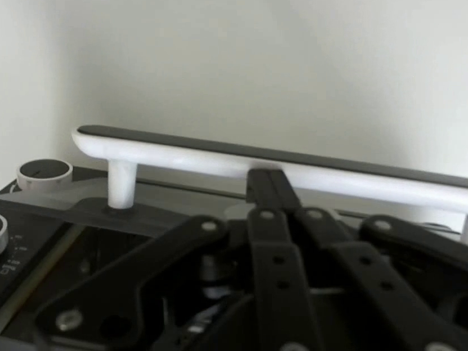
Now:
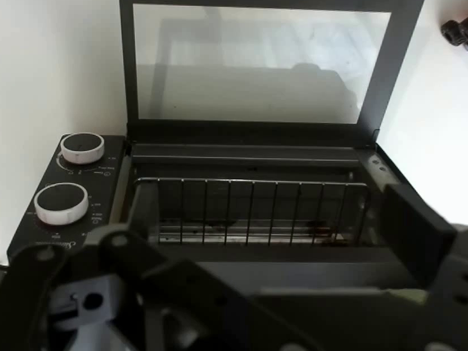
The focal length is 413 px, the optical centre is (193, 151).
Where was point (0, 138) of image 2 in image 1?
out of view
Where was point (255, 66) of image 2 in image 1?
[281, 104]
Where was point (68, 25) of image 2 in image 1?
[62, 34]
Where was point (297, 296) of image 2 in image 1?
on the gripper
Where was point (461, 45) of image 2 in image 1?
out of view
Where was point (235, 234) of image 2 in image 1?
hidden
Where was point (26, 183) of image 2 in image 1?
out of view
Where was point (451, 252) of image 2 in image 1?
on the gripper
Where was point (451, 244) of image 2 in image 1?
on the gripper
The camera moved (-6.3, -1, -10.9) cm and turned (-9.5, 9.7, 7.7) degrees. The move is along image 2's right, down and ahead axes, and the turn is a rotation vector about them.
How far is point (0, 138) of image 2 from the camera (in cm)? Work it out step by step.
Same point in image 1: out of view, so can't triangulate
Depth by eye ~ 48.5 cm
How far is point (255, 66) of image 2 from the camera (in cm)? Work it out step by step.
Same point in image 1: (281, 104)
Lens distortion: small
Corrected for the turn = (281, 104) rotated by (9.5, -9.7, -7.7) degrees = (200, 27)
Shift in x = 200 - 255 = -55 px
Pixels from centre = 200 - 193 = 7 px
Depth = (focal length * move right - pixels from centre * move ahead) / shift = (413 * (-6.3) - 7 * (-10.9)) / (-55) = (-2601.9 - (-76.3)) / (-55) = -2525.6 / (-55) = 45.9 cm
